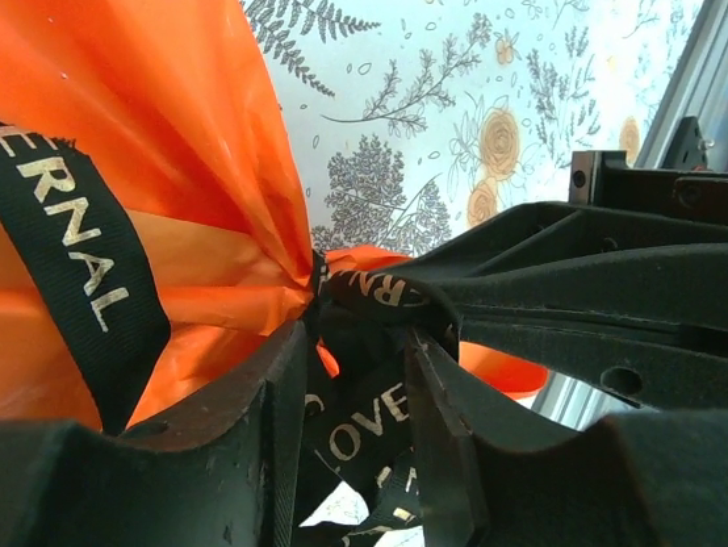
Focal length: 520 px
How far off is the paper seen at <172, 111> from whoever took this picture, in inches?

5.0 in.

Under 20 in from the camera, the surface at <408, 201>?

Yes.

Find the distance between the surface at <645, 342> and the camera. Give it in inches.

5.0 in.

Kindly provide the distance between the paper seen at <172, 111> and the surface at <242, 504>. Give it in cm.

9.7 cm.

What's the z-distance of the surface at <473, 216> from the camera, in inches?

11.5 in.

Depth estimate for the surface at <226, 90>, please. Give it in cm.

13.2 cm.

